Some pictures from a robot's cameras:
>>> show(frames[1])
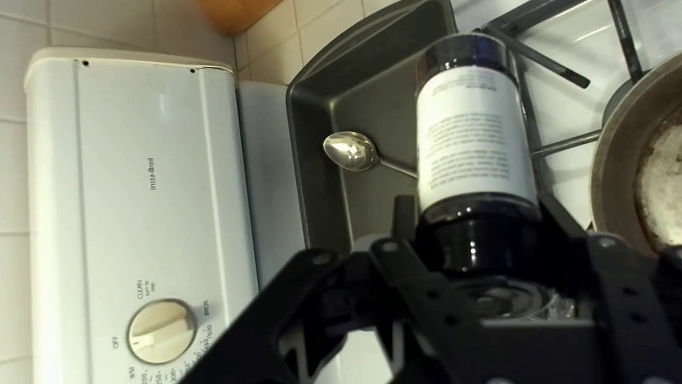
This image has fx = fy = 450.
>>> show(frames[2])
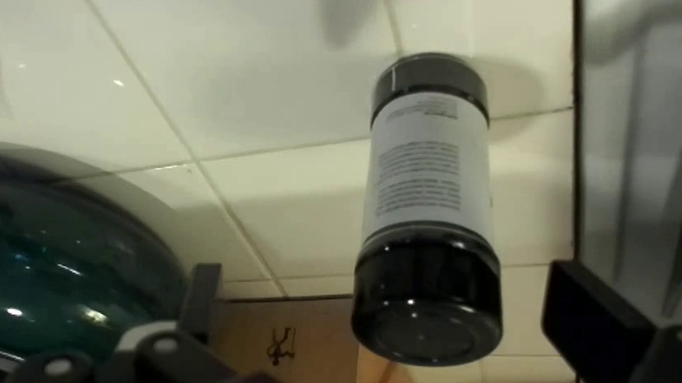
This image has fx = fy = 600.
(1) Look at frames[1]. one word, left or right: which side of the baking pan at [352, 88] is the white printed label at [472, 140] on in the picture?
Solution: right
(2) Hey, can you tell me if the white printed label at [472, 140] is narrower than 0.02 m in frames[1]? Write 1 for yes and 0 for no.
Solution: 0
